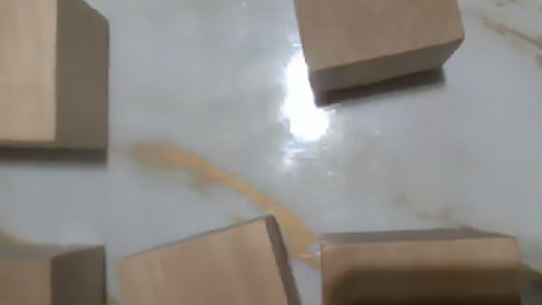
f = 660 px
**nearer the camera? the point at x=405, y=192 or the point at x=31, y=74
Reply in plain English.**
Of the point at x=405, y=192 and the point at x=31, y=74, nearest the camera position is the point at x=31, y=74.

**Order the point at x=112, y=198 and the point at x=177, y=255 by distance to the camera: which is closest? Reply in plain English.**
The point at x=112, y=198 and the point at x=177, y=255 differ in depth, and the closer of them is the point at x=177, y=255.

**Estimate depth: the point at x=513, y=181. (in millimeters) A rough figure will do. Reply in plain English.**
From the lens, the point at x=513, y=181 is about 293 mm away.

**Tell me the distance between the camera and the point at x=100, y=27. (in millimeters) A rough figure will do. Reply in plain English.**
The point at x=100, y=27 has a depth from the camera of 298 mm.

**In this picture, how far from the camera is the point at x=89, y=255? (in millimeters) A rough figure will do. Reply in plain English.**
The distance between the camera and the point at x=89, y=255 comes out to 283 mm.

